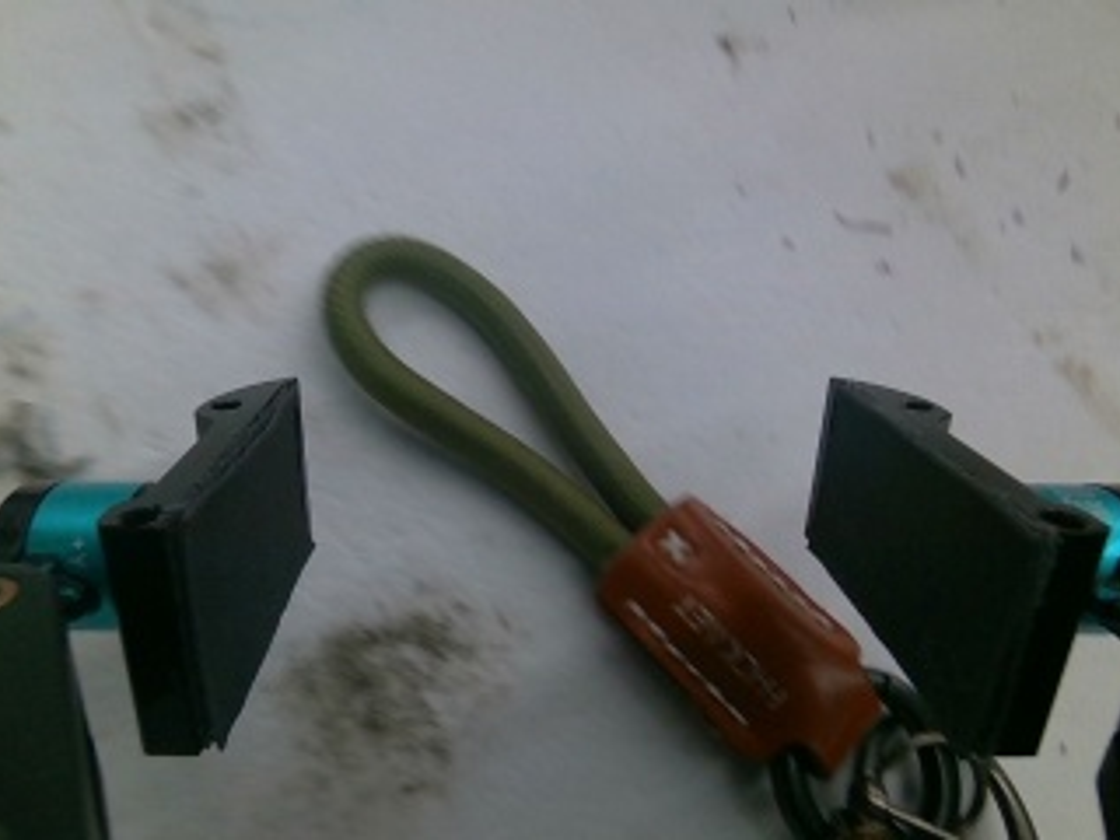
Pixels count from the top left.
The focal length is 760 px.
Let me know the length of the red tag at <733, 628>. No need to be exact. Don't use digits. thirty-eight millimetres
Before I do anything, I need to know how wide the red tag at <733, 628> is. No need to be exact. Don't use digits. twenty millimetres
